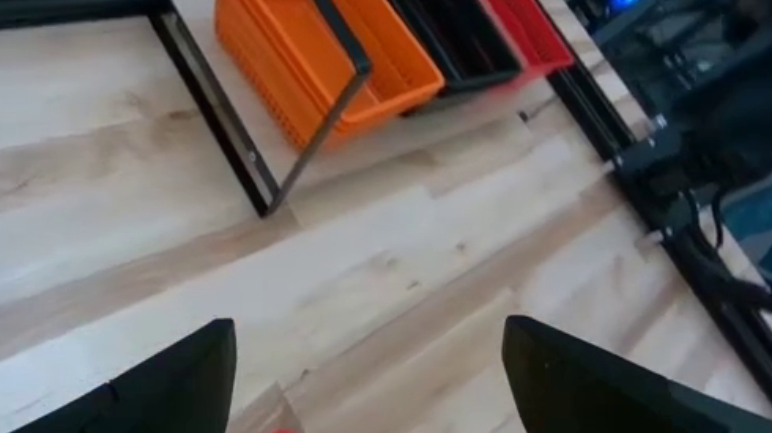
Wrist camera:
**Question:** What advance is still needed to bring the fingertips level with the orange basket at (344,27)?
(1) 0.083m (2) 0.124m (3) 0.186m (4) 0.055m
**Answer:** (3) 0.186m

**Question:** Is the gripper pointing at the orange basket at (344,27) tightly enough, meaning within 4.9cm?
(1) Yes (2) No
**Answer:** (2) No

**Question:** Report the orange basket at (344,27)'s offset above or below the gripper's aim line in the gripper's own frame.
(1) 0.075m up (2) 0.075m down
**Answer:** (1) 0.075m up

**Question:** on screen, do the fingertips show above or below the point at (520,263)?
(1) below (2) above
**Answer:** (1) below

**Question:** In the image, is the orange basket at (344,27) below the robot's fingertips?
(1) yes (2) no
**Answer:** (2) no

